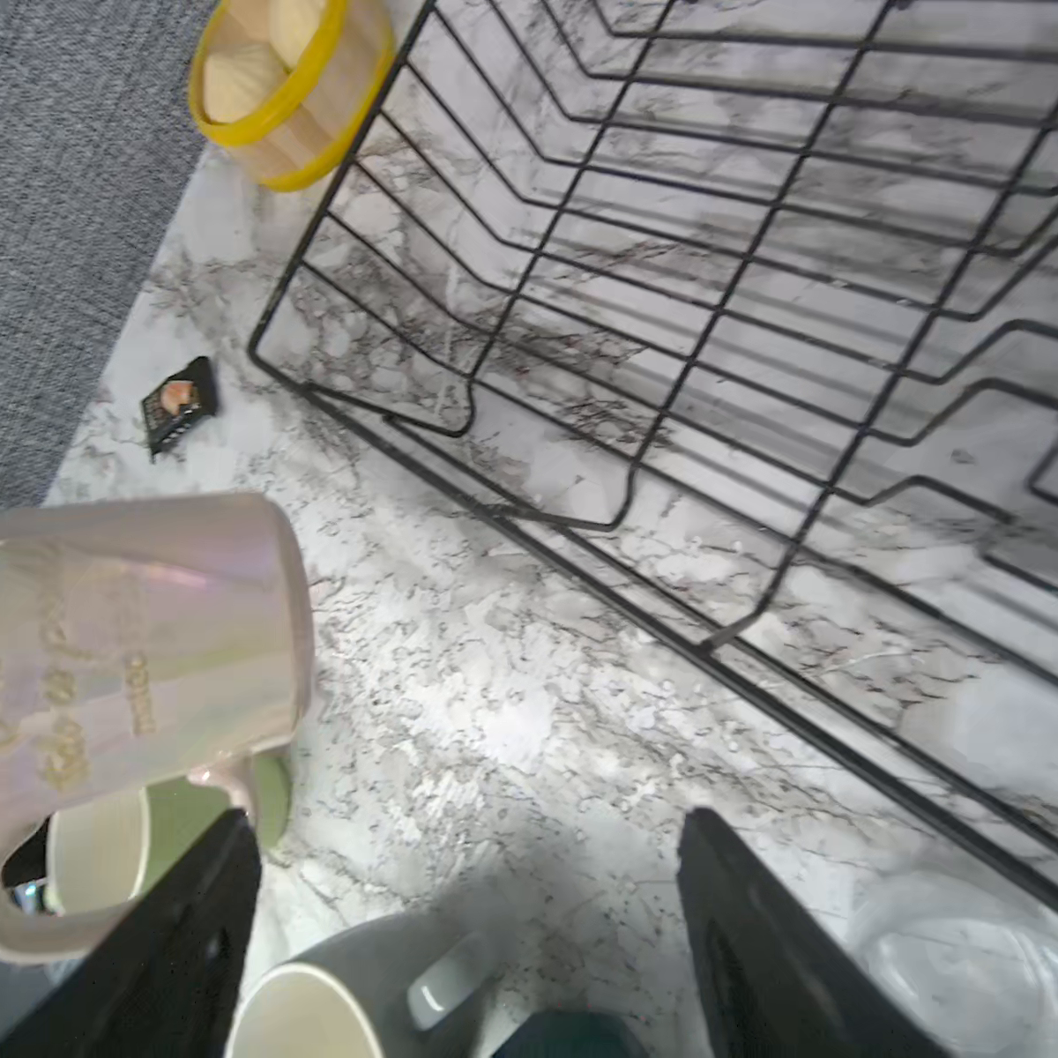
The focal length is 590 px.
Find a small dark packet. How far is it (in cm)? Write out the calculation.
Position in the image: (184, 398)
Endpoints: (145, 430), (214, 378)
Size in pixels = √((214 - 145)² + (430 - 378)²) = 86 px
True size ≈ 7.5 cm
Depth = focal length × true size / size in pixels = 590 × 7.5 / 86 = 51.5 cm
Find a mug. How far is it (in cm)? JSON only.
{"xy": [43, 659], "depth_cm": 15.1}
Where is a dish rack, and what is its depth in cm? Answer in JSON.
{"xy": [837, 310], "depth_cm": 27.4}
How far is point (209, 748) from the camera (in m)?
0.173
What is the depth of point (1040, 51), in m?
0.255
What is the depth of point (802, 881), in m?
0.239
